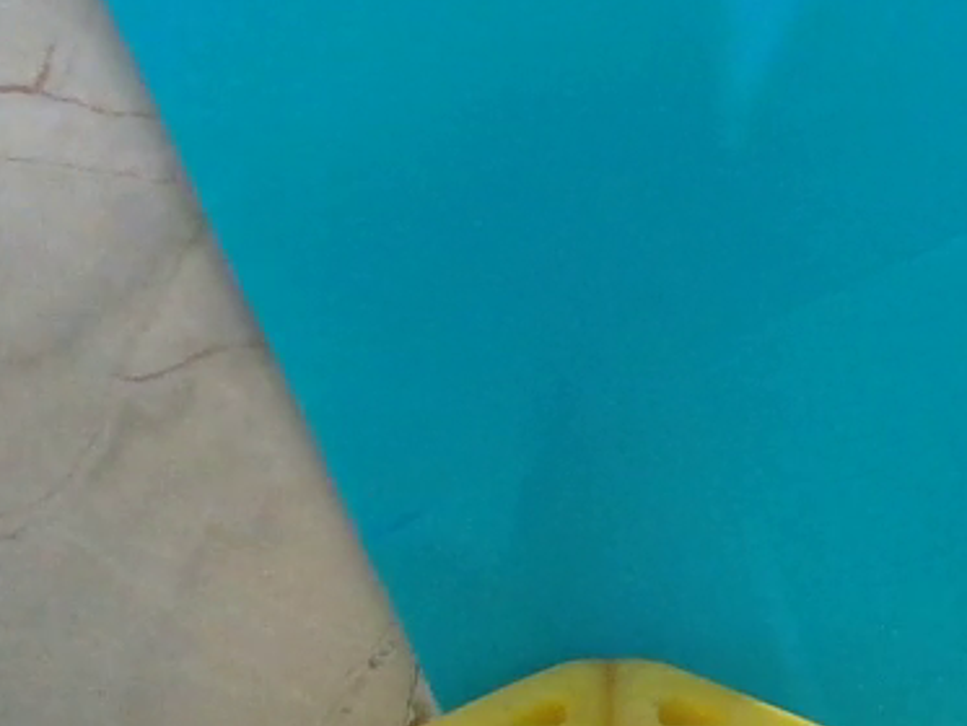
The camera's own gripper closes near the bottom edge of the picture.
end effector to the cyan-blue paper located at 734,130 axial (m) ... 0.026
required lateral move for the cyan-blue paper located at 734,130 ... right
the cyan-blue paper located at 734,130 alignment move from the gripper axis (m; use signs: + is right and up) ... [0.012, 0.048]
